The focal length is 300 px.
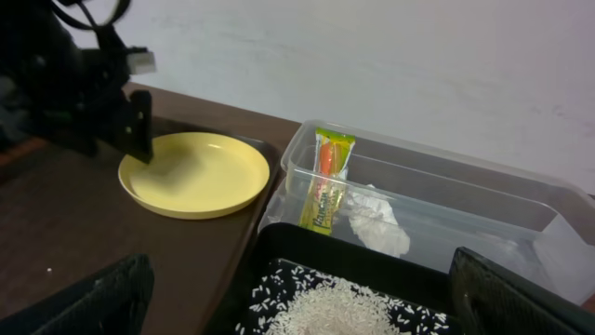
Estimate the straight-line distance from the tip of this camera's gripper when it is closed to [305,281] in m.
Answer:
0.20

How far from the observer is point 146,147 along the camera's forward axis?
0.33 m

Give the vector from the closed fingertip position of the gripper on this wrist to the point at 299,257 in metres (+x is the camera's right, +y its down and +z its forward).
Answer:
(0.005, 0.056, 0.205)

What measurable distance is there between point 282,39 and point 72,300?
552 millimetres

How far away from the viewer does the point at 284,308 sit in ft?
0.85

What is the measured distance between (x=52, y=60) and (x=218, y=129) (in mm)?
279

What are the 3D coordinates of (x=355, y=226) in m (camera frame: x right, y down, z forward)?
(0.066, 0.066, 0.328)

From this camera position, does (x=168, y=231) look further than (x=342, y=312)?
Yes

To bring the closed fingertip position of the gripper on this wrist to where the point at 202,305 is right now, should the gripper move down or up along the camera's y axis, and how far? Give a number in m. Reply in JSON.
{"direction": "down", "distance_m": 0.083}

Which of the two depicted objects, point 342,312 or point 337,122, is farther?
point 337,122

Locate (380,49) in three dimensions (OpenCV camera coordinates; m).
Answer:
(0.149, -0.202, 0.521)

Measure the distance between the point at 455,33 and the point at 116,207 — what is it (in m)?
0.55

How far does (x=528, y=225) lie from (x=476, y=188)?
75 millimetres

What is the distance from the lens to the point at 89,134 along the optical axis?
289mm

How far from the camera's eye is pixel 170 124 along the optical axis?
0.51 meters

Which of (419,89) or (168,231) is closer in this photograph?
(168,231)

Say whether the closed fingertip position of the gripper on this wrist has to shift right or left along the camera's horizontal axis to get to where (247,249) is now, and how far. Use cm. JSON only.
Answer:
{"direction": "left", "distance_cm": 4.4}

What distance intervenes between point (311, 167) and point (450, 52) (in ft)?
1.10

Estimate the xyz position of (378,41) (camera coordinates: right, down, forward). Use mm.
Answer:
(144, -214, 516)

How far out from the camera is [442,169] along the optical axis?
1.274 feet

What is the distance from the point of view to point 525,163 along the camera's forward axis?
21.64 inches

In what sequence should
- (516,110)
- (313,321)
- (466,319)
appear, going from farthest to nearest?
(516,110)
(313,321)
(466,319)

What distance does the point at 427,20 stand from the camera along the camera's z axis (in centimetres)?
48.6

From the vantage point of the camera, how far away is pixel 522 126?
0.52 meters

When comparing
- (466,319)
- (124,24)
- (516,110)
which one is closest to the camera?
(466,319)

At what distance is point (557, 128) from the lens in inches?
20.20

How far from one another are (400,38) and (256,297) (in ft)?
1.51
